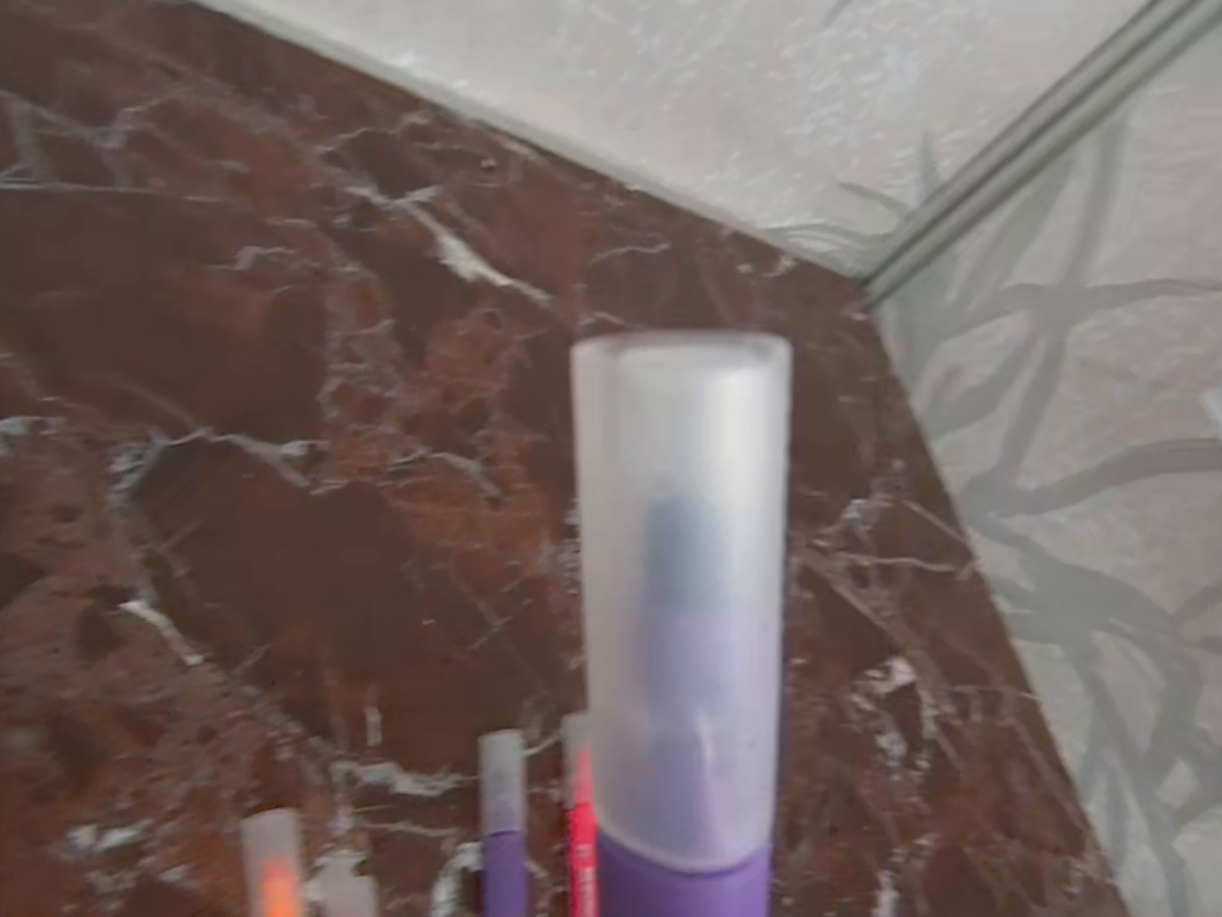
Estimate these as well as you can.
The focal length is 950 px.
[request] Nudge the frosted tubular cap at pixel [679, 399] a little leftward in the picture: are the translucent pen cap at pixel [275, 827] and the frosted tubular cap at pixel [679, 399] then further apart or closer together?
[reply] Closer together
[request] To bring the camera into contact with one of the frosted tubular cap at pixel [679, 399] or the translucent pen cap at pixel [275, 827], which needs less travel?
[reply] The frosted tubular cap
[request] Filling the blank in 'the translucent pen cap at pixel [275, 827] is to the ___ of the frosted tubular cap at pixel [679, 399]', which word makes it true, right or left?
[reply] Left
